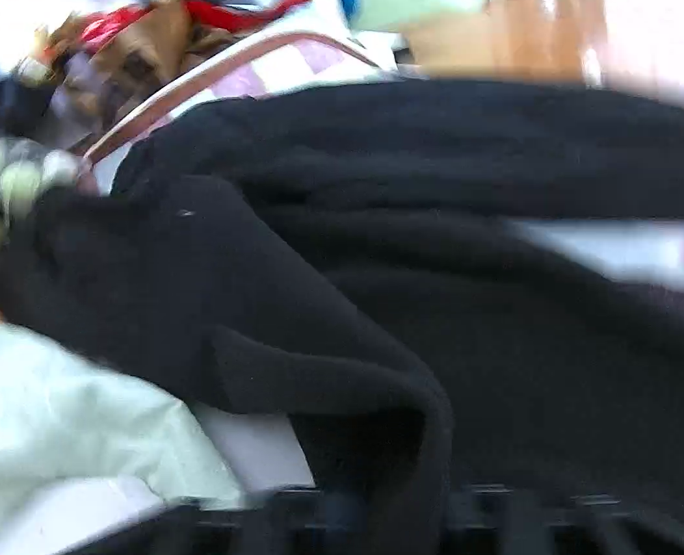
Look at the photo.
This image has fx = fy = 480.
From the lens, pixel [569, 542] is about 0.07 m away.
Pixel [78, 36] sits 0.50 m from the camera.
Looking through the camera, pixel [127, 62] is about 0.50 m away.
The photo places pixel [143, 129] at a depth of 0.54 m.
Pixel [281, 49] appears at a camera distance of 0.57 m.
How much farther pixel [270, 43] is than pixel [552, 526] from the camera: 0.49 m.
